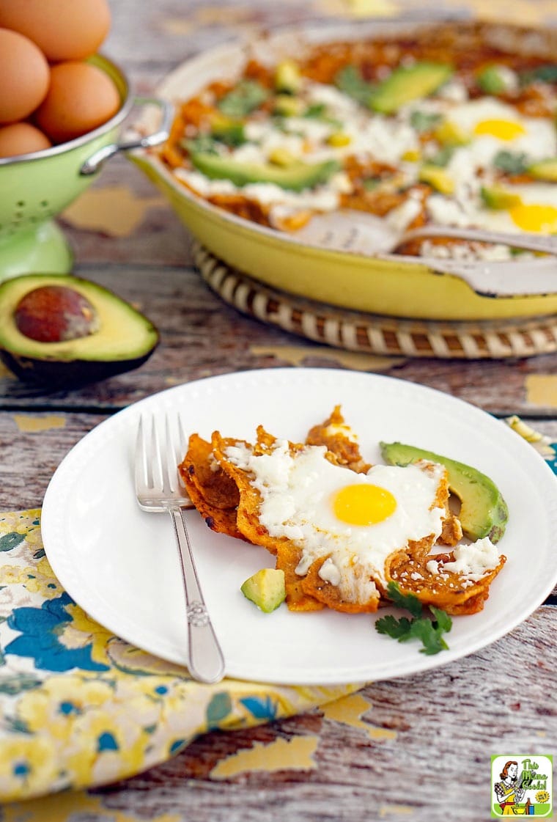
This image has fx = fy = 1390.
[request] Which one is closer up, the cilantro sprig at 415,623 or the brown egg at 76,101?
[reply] The cilantro sprig.
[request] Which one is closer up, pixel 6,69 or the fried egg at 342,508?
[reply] The fried egg at 342,508.
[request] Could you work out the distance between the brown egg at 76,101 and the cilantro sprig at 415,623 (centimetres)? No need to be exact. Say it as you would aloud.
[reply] Thirty-seven centimetres.
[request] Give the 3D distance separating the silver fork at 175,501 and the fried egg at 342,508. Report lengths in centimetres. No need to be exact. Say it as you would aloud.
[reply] Eight centimetres.
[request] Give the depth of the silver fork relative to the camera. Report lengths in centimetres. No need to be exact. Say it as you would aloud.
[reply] Sixty-five centimetres.
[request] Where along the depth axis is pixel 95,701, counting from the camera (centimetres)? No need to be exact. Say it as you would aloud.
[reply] Fifty-seven centimetres.
